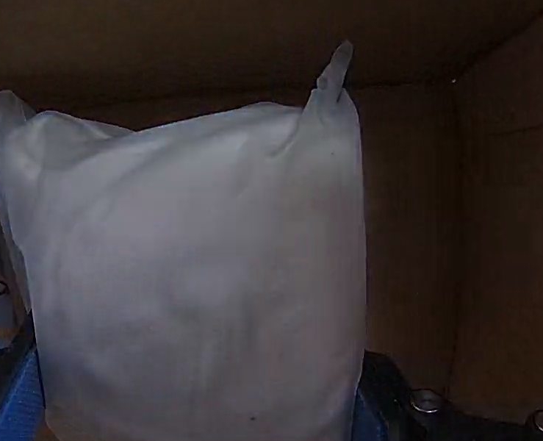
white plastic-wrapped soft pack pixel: (196,281)
